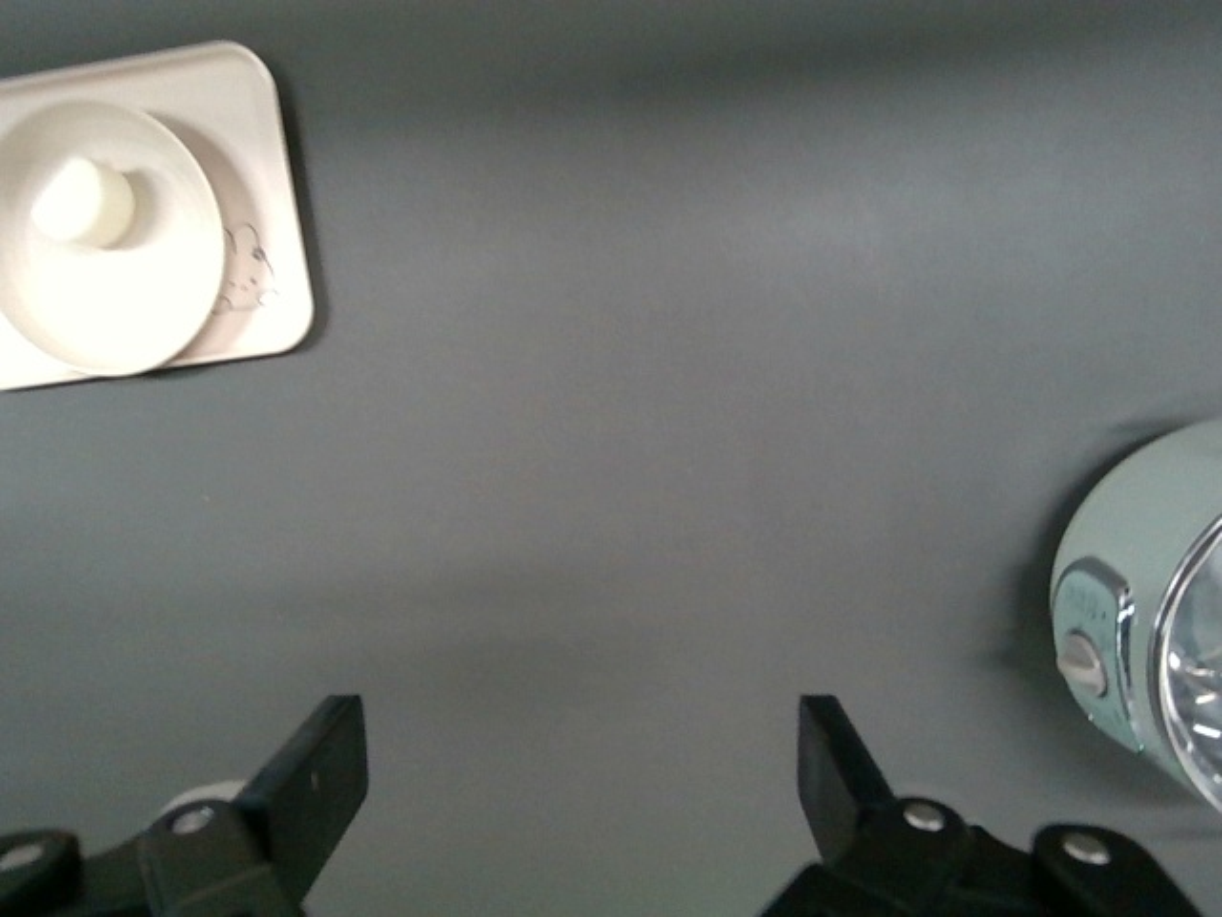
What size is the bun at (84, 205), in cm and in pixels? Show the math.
True size ≈ 6.1 cm
Opposite edges: (70, 245), (100, 165)
Size in the image = √((100 − 70)² + (245 − 165)²) = 85 px
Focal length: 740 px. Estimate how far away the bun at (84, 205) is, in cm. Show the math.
Depth = focal length × true size / size in the image = 740 × 6.1 / 85 = 53.1 cm
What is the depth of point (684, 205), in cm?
52.1
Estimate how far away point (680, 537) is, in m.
0.56
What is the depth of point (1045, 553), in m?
0.54
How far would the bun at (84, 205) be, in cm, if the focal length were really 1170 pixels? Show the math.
Depth = focal length × true size / size in the image = 1170 × 6.1 / 85 = 84.0 cm
